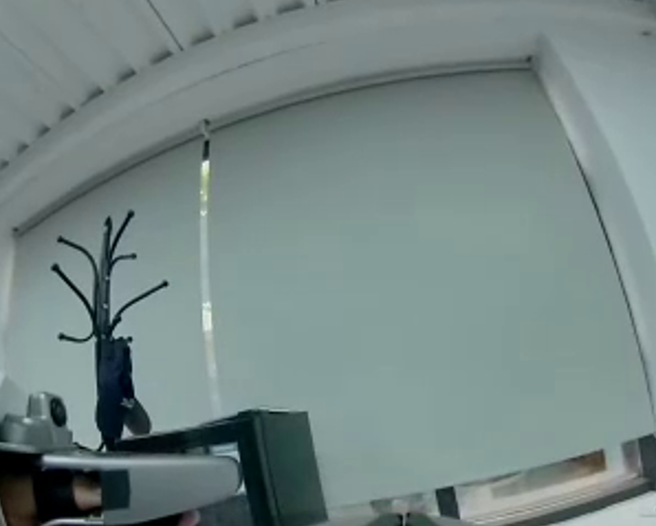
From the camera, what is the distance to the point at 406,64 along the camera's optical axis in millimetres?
1693

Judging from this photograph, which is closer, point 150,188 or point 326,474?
point 326,474

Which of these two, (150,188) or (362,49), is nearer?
(362,49)

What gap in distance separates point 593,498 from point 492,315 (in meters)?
0.883

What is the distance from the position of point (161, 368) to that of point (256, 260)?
65.0cm

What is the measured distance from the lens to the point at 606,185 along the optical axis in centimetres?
111.6

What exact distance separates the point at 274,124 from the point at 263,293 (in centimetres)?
91.7

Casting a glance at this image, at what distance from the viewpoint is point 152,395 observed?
1421 mm

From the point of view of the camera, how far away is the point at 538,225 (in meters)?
1.212

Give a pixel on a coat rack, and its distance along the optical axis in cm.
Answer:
[106,322], 96.6 cm

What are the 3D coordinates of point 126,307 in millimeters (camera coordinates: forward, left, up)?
(1055, 657, -112)

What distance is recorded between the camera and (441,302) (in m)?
1.196

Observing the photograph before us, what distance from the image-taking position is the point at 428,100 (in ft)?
5.265

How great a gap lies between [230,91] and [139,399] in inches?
62.66

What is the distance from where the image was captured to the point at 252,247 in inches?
59.90

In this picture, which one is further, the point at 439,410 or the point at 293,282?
the point at 293,282

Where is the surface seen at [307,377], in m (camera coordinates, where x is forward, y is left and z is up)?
(1.230, 0.091, -0.426)

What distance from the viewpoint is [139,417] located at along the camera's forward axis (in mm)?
924
